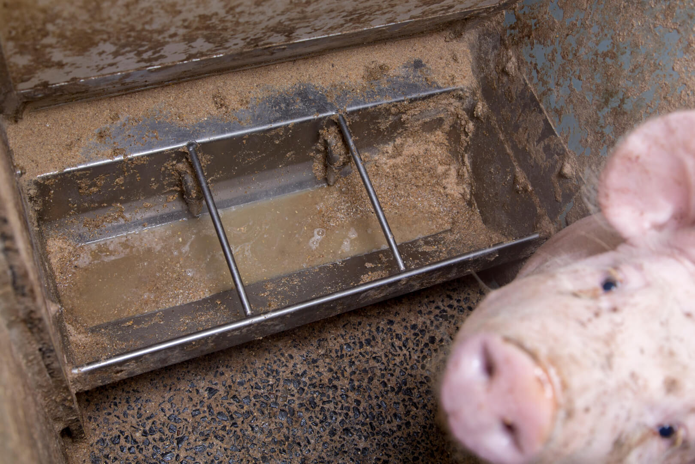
(1) Looking at the picture, what's the actual width of the metal rod near x=301, y=306?
Solution: 1.0 cm
(2) What depth does the camera see the metal rod near x=301, y=306 at?
(A) 854.1 cm (B) 437.9 cm (C) 224.6 cm (D) 115.1 cm
Solution: D
(3) Width of the vertical steel bar near x=219, y=228 please.
Solution: 1.3 cm
(4) How much length does the metal rod near x=301, y=306 have?
(A) 66.8 cm (B) 38.7 cm (C) 115.2 cm (D) 22.5 cm
Solution: A
